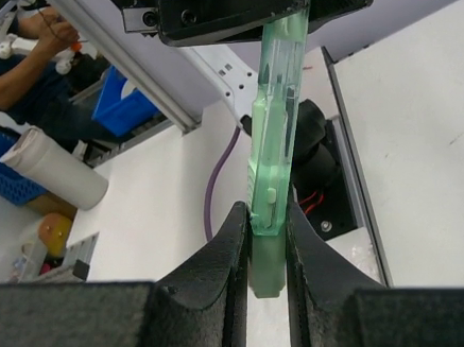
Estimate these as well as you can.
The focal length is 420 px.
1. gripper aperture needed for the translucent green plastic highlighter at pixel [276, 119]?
Looks like 1.1 centimeters.
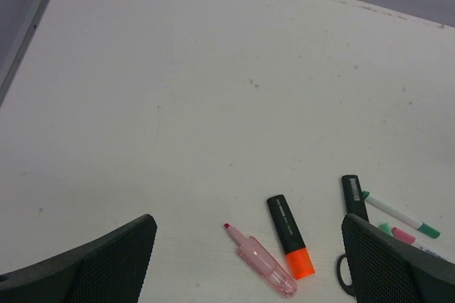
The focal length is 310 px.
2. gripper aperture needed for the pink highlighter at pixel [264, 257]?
Looks like 2.7 centimeters.
